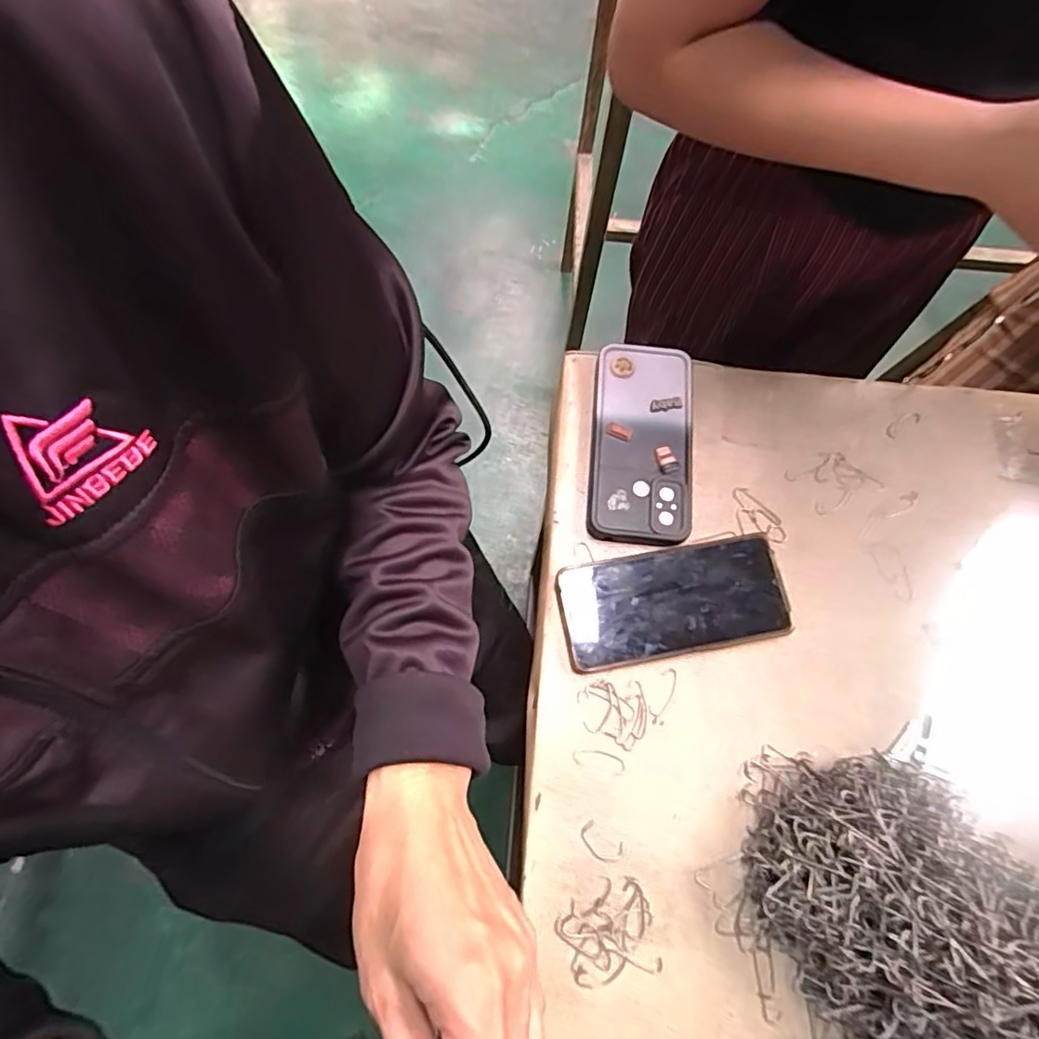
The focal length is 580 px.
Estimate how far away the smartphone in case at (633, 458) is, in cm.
47.8
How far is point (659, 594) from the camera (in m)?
0.43
